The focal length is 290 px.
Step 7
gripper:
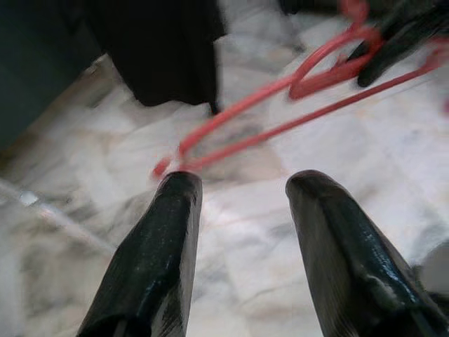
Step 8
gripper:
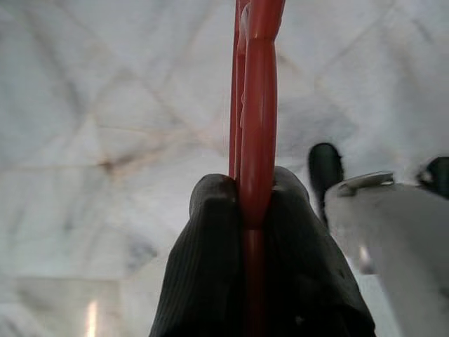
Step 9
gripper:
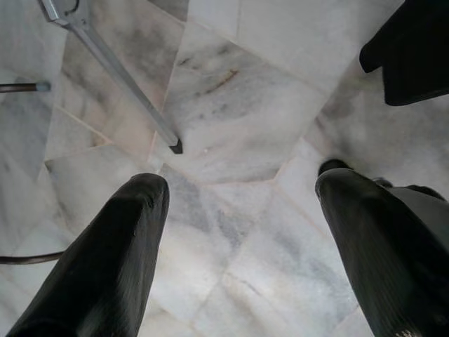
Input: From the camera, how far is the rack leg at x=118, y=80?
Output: 45.7 cm
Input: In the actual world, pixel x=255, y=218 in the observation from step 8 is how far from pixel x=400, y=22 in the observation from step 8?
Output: 66.1 cm
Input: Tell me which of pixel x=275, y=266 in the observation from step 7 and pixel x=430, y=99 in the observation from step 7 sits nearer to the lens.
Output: pixel x=275, y=266 in the observation from step 7
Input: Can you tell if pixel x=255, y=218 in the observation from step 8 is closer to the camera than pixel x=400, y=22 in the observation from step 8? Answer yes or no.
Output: yes
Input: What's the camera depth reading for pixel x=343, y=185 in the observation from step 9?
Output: 8.8 cm
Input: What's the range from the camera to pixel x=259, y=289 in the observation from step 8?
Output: 6.5 cm
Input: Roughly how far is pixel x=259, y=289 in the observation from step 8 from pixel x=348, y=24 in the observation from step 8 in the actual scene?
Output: 64.3 cm
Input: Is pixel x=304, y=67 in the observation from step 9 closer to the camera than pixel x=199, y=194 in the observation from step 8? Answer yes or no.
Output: no
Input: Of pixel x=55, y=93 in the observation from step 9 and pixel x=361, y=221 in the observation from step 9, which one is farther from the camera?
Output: pixel x=55, y=93 in the observation from step 9
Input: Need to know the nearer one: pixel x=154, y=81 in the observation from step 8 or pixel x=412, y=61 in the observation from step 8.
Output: pixel x=412, y=61 in the observation from step 8
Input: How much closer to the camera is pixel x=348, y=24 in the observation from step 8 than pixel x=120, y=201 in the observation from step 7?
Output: 45.0 cm
